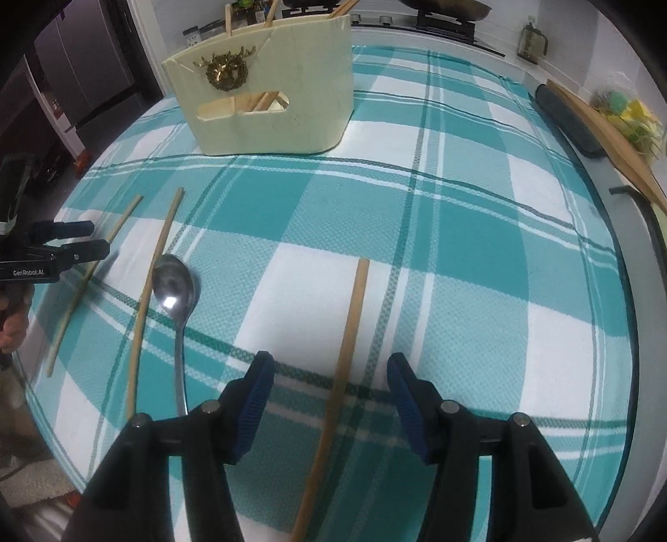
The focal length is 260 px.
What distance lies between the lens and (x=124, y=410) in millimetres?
121

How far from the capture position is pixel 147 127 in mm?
313

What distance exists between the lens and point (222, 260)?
6.51 inches

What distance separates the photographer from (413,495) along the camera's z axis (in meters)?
0.10

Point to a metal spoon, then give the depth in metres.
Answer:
(175, 287), 0.139 metres

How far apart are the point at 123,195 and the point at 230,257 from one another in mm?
214

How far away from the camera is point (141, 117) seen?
1.187ft

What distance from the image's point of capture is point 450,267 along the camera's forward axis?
14.9 centimetres

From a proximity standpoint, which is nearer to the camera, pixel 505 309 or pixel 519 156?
pixel 505 309

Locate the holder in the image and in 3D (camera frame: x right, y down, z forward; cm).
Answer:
(271, 96), at (-4.7, -15.7, 16.3)

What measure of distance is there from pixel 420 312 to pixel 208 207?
0.18 meters

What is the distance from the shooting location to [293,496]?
0.331ft

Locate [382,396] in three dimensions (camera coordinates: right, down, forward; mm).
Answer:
(27, 56, 122)

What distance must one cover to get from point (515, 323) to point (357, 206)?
134 millimetres

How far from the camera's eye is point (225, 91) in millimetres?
149

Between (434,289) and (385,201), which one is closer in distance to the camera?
(434,289)

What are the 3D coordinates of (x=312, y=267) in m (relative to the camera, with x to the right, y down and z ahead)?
(-0.010, -0.013, 0.157)

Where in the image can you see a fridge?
(84,75)

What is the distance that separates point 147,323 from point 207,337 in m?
0.06
